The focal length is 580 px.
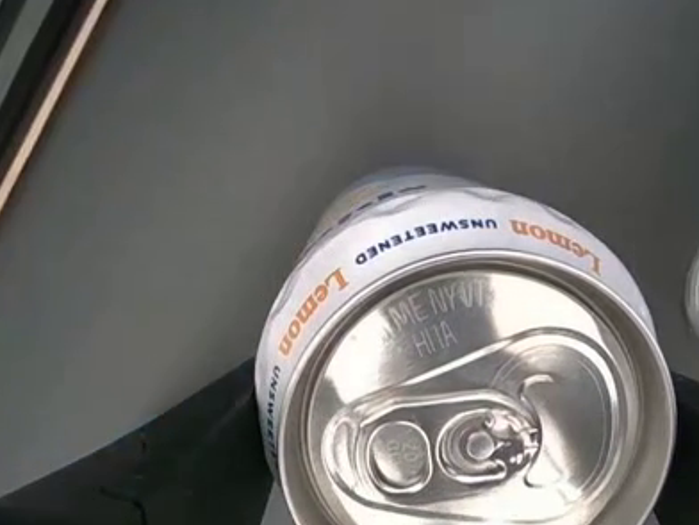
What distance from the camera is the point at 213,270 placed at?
0.700 ft

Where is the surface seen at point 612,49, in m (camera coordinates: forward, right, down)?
(0.194, 0.091, -0.074)

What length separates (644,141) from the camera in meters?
0.196

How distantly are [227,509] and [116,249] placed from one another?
0.157 metres

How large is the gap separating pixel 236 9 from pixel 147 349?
0.405 feet

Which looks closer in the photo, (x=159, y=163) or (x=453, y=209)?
(x=453, y=209)

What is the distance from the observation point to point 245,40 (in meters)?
0.204

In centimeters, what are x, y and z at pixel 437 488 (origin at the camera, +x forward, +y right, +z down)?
(8.4, 1.3, 3.3)

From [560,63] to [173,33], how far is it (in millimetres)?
133

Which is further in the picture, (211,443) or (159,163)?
(159,163)

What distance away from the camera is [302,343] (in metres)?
0.083

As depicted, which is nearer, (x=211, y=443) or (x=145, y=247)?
(x=211, y=443)

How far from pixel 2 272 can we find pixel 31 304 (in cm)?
1.5

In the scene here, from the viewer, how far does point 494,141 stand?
0.659 ft

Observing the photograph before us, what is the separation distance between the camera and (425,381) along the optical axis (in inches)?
3.22

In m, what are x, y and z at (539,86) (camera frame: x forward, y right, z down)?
(0.197, 0.066, -0.061)

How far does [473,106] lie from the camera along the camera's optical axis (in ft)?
0.656

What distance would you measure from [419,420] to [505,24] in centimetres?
16.1

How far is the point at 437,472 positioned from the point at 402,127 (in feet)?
0.468

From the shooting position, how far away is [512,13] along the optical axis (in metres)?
0.195

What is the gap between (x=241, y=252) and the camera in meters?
0.212
